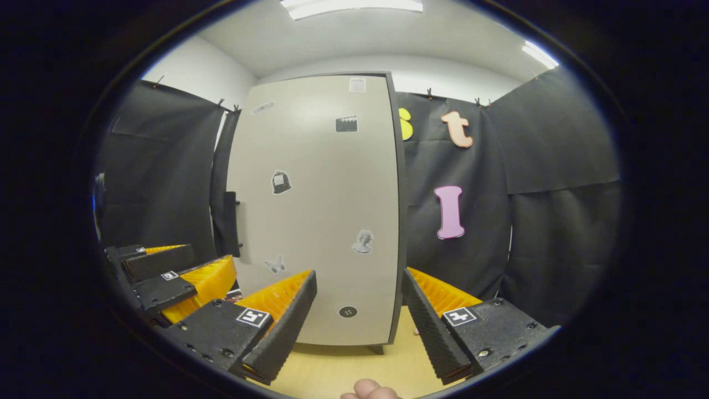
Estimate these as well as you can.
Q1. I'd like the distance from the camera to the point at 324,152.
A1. approximately 300 mm

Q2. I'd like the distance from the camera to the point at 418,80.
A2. approximately 869 mm

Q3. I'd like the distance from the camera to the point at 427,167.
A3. approximately 851 mm

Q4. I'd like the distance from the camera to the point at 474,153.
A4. approximately 803 mm

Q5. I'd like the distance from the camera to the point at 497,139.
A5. approximately 779 mm

